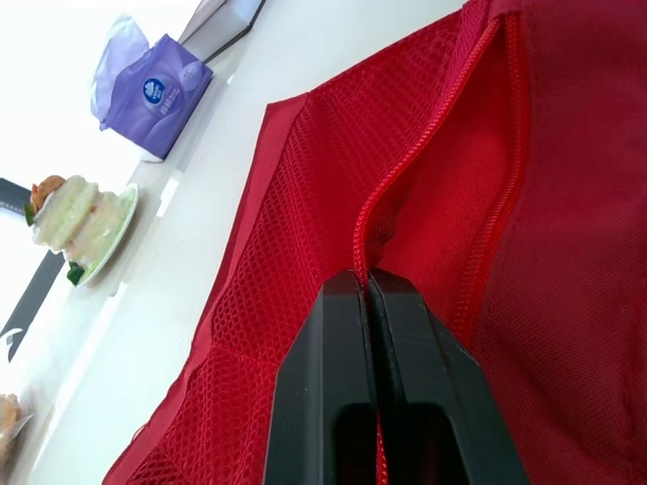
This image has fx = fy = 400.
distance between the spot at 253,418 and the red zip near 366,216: 7.0 cm.
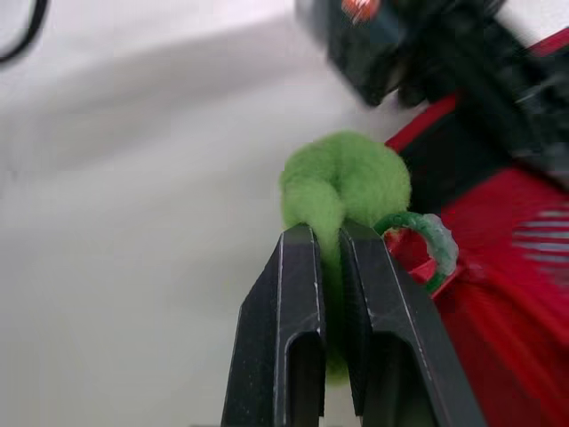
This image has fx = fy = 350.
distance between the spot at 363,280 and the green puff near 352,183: 4.1 cm.
